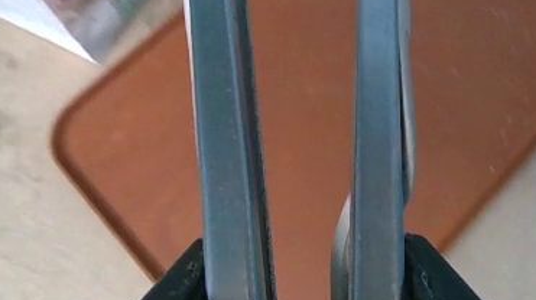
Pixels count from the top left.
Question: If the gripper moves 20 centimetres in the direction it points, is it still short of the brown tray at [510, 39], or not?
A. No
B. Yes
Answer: B. Yes

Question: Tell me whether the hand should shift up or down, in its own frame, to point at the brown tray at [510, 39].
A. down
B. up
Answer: A. down

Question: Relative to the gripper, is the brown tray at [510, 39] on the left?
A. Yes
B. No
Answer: B. No

